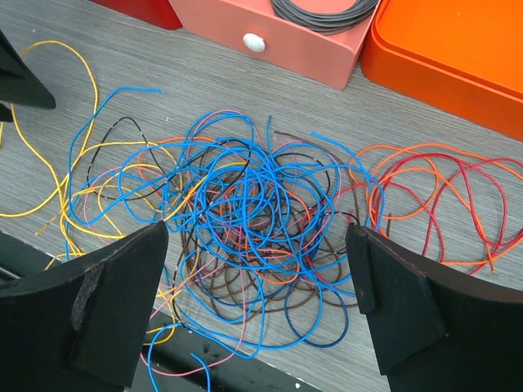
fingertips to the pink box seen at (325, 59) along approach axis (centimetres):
18
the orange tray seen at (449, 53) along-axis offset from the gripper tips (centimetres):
22
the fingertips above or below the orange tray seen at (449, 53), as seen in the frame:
below
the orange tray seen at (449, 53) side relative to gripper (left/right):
right
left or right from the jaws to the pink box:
right
